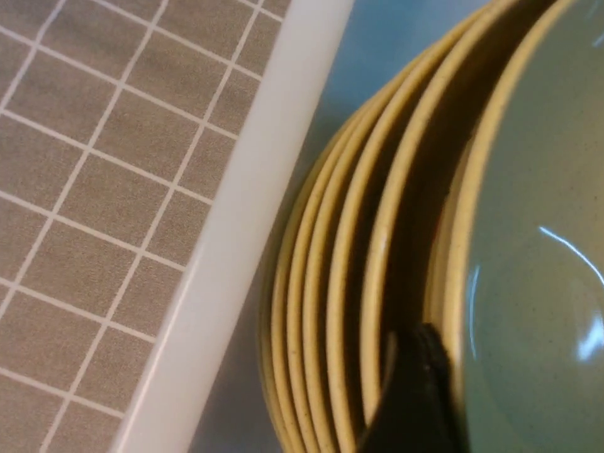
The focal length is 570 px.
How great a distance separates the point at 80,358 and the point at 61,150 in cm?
11.3

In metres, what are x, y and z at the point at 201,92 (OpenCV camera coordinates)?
(-0.059, -0.079, 0.337)

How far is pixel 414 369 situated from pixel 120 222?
9.79 inches

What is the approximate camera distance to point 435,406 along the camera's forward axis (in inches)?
3.50

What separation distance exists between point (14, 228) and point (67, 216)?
2.6 cm

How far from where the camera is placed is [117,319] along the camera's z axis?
0.305m

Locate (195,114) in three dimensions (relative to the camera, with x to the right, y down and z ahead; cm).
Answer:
(-6.2, -6.5, 33.4)

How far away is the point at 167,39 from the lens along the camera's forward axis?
339 mm

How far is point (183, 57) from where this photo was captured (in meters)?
0.339

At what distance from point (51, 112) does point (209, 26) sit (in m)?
0.104

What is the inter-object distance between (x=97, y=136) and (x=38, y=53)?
5.7 centimetres

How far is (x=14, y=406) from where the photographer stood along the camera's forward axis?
0.289 m

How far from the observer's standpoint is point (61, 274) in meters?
0.304

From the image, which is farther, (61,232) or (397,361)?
(61,232)

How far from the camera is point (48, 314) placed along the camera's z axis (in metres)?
0.300

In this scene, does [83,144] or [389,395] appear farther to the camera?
[83,144]

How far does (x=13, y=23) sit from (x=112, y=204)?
0.116 metres

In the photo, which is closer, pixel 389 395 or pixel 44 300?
pixel 389 395

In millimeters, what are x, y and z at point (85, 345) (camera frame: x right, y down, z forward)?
(-113, 62, 300)

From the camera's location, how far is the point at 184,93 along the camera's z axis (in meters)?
0.335

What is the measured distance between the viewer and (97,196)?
315mm
